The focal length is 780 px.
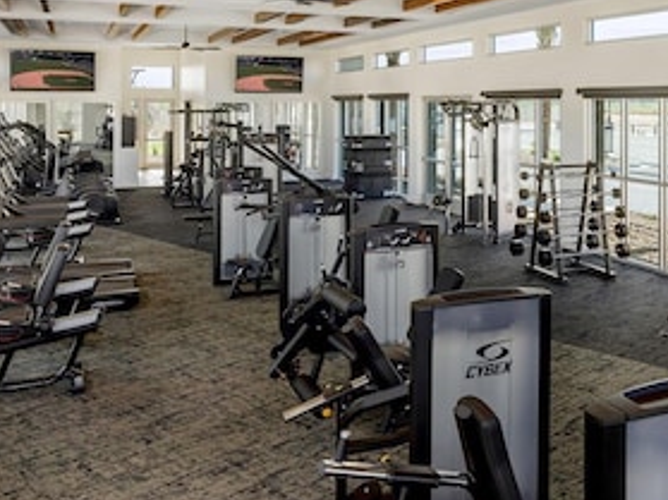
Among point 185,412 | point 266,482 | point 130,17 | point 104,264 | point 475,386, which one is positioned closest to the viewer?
point 475,386

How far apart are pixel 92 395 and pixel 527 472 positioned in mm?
3302

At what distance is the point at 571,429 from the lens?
436 cm

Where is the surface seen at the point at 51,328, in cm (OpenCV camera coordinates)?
(-178, 49, 556)

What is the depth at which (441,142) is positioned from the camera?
1402 cm

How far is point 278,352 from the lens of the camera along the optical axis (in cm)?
549

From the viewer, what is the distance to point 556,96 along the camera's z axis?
9719 mm

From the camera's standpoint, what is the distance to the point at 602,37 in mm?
8949

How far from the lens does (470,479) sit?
6.66ft

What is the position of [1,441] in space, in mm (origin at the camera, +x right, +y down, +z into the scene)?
(-1754, 1018, 4764)

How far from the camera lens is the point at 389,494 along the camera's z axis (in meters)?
3.68

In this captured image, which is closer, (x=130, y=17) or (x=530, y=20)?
(x=530, y=20)

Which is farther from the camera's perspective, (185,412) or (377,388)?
(185,412)

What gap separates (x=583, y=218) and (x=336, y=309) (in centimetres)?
518

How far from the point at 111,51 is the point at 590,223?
12383 millimetres

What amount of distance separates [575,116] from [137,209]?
27.9ft

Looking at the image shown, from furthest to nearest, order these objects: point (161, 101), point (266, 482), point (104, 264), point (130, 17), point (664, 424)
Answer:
point (161, 101) → point (130, 17) → point (104, 264) → point (266, 482) → point (664, 424)

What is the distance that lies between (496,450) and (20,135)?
16154 mm

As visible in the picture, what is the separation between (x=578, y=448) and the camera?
13.5ft

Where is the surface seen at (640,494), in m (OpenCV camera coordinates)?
(0.73, 0.58, 1.80)

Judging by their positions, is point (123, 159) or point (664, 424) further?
point (123, 159)

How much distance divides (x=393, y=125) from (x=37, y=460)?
11.8 metres

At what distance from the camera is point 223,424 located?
4.77 metres
